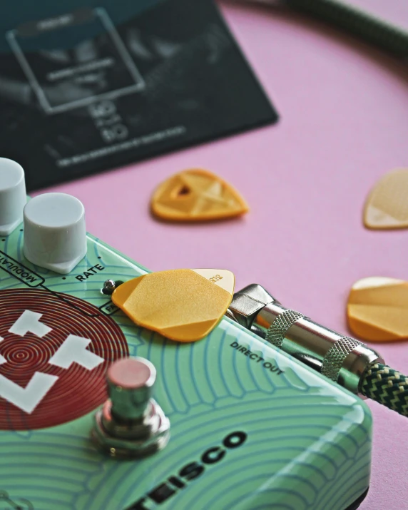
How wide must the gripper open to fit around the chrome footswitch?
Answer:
About 1.4 centimetres
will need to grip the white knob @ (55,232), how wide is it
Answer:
About 1.5 centimetres
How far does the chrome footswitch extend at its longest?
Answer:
About 2.1 centimetres
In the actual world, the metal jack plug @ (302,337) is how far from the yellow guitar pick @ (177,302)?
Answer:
About 3.2 centimetres
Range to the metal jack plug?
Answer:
About 29.3 centimetres
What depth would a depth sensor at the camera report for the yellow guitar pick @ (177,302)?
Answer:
About 28.4 centimetres
